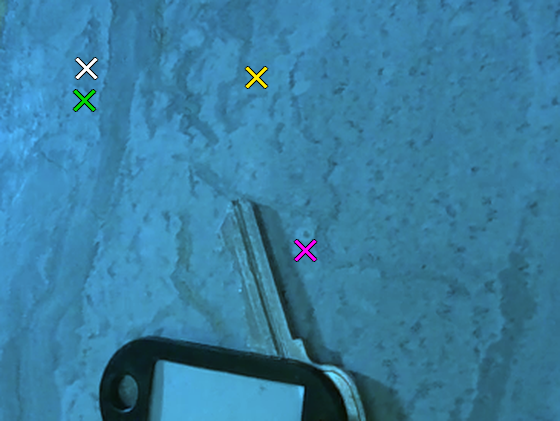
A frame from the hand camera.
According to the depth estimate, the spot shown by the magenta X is 0.105 m from the camera.
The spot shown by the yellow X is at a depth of 0.116 m.
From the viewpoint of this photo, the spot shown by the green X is 0.130 m away.
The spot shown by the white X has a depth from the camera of 0.132 m.
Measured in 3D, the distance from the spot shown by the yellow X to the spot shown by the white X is 0.040 m.
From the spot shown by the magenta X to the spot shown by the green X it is 0.060 m.
